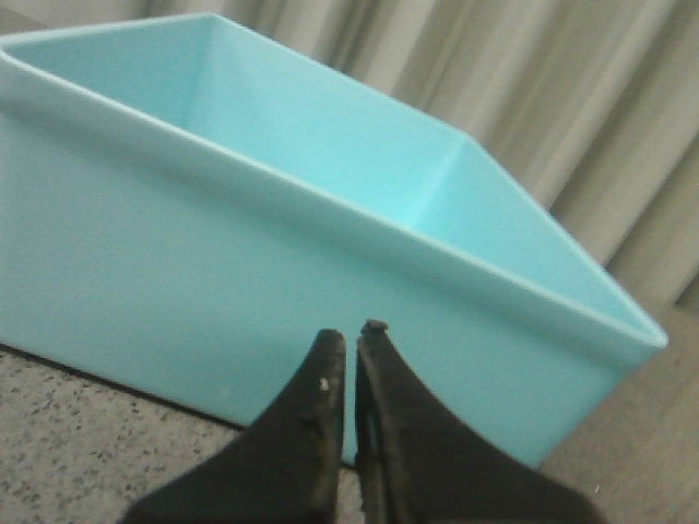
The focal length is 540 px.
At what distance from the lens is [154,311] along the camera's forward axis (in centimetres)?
18.3

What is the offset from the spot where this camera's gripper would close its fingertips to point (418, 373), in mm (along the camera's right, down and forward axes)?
(25, 16, 80)

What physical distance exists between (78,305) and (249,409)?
2.80 inches

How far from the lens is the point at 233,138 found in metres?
0.457

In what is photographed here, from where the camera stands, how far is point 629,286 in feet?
2.424

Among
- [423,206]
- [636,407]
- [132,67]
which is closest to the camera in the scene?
[132,67]

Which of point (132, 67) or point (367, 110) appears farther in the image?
point (367, 110)

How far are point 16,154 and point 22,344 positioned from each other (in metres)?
0.070

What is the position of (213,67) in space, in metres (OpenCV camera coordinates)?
(-0.109, -0.138, 0.432)

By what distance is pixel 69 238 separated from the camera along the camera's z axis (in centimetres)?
17.0

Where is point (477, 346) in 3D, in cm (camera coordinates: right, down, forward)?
(4.5, 3.8, 19.1)

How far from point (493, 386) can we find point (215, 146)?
0.425 ft

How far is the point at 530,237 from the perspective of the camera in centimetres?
30.2

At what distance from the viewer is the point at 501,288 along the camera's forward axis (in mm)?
180

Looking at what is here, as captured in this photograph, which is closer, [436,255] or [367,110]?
[436,255]

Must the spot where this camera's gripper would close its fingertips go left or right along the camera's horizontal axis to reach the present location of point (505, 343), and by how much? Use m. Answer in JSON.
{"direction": "right", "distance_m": 0.055}

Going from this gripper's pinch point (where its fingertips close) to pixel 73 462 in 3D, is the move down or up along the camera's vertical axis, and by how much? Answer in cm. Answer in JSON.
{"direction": "down", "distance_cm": 3.6}

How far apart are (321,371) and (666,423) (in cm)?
41.6

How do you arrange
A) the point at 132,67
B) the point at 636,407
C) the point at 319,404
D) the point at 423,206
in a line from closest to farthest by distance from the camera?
the point at 319,404
the point at 132,67
the point at 636,407
the point at 423,206

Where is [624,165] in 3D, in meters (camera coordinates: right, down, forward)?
(0.338, -0.093, 0.671)

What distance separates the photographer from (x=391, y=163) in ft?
1.538

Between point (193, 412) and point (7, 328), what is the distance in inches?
2.80

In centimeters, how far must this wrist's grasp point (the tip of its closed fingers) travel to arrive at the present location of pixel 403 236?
6.7

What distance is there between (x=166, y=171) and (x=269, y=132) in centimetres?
30.4

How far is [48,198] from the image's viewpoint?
164 millimetres

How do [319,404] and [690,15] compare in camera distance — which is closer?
[319,404]

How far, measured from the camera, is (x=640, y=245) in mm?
720
